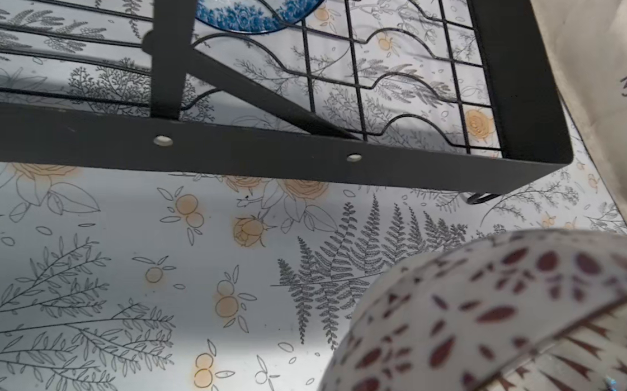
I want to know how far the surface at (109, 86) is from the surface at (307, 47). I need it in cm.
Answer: ~13.3 centimetres
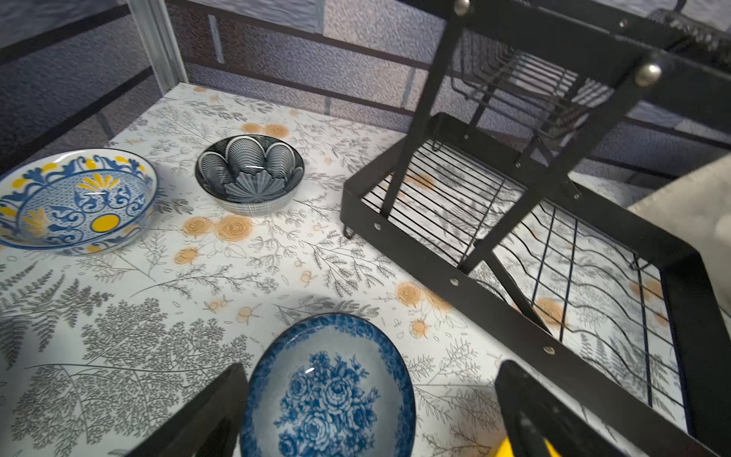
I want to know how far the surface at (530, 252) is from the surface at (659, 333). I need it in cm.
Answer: ~17.7 centimetres
